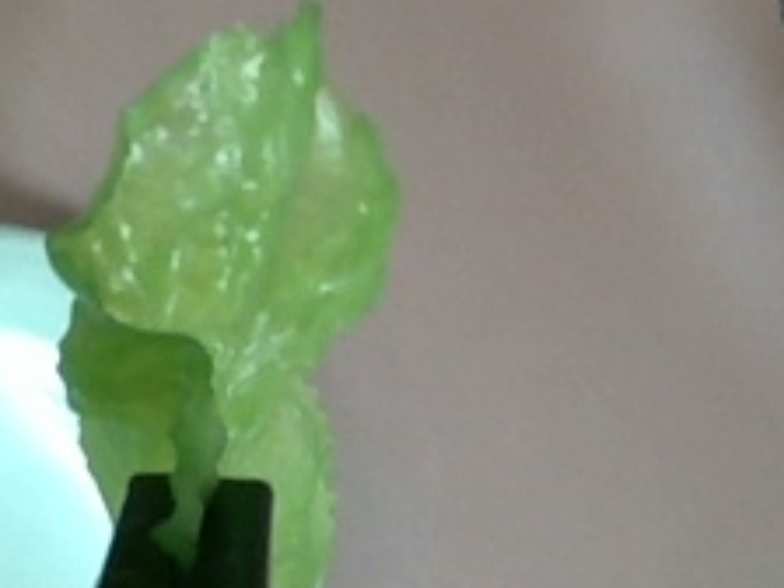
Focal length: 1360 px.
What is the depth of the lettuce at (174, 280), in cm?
17.7
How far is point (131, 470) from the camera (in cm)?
17.4
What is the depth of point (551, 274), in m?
0.41
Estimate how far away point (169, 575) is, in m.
0.14
